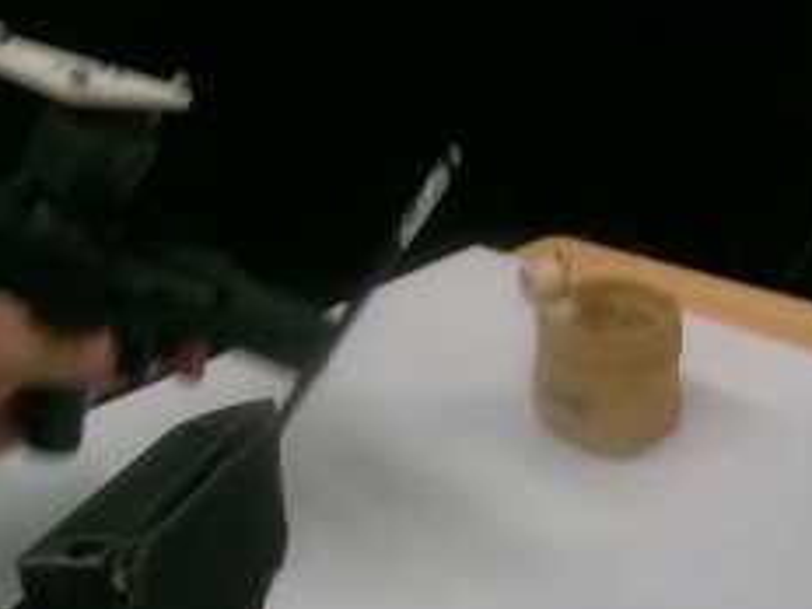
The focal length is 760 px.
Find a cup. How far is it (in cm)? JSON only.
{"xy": [607, 365], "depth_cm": 38.4}
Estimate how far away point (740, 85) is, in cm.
150.8
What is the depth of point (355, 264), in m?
1.459
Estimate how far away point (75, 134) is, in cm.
27.3
